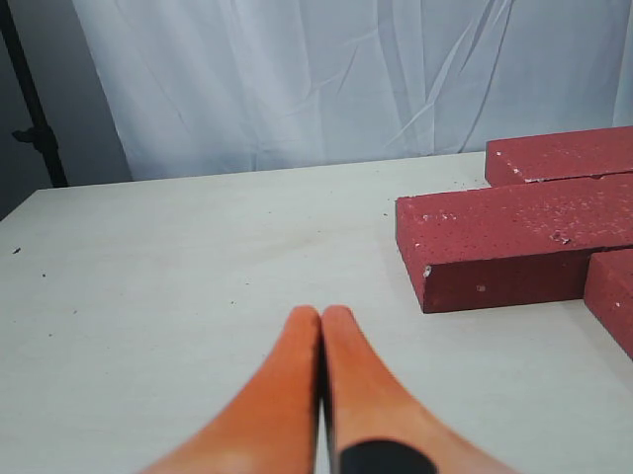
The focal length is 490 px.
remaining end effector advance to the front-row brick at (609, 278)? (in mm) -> Roughly 223 millimeters ahead of the tips.
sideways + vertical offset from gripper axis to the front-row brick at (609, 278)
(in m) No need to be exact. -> The gripper should go 0.22 meters to the right and 0.10 meters down.
